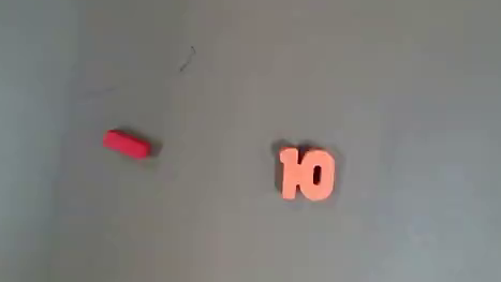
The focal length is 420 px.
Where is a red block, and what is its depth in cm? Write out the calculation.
Location: (117, 141)
Edge pixels: (104, 136), (149, 152)
Size in pixels = sqrt((149 - 104)^2 + (152 - 136)^2) = 48 px
True size ≈ 3.5 cm
Depth = focal length * true size / size in pixels = 420 * 3.5 / 48 = 30.6 cm
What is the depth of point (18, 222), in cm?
31.7
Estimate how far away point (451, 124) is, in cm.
29.9
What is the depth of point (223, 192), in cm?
31.0
